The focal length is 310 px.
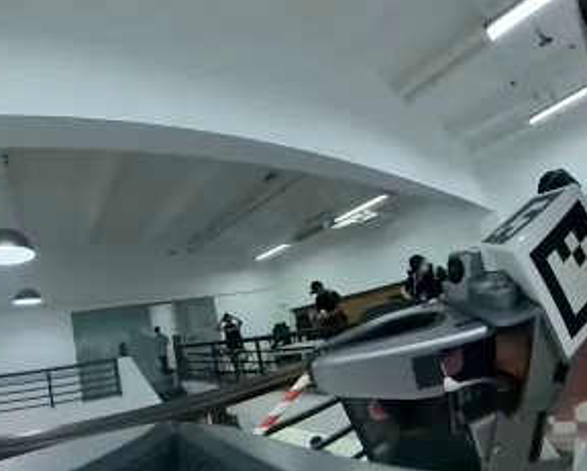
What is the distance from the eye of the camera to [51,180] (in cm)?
320.2

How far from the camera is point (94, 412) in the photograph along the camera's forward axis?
481.9cm

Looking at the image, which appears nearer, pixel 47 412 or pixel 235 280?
pixel 47 412

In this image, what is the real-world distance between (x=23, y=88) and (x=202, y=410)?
1550 mm

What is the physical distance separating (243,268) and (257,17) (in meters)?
5.905

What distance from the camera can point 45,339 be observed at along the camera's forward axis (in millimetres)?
4507

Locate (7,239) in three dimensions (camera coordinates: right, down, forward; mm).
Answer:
(-2207, -37, 1727)

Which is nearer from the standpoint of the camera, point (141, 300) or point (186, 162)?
point (186, 162)

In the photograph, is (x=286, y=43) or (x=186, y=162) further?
(x=186, y=162)

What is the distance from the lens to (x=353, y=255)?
7.324 metres

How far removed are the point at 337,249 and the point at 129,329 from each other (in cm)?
507.3

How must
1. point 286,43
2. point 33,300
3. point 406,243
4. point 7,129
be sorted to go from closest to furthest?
1. point 7,129
2. point 286,43
3. point 33,300
4. point 406,243

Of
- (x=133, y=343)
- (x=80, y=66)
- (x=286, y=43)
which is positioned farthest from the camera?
(x=133, y=343)

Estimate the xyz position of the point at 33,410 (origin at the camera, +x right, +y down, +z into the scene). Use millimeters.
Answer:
(-4903, 3529, 3974)

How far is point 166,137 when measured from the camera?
1.388 meters

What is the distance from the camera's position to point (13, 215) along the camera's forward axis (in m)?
3.353

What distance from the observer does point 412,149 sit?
357.7 centimetres

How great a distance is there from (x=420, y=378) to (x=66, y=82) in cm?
155.9

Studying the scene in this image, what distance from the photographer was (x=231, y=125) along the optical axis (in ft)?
5.332

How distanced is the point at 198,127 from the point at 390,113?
8.947 feet

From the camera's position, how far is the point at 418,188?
11.216 ft

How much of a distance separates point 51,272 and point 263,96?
18.364 feet

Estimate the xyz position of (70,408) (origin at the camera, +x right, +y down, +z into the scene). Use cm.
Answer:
(-432.0, 359.3, 449.9)
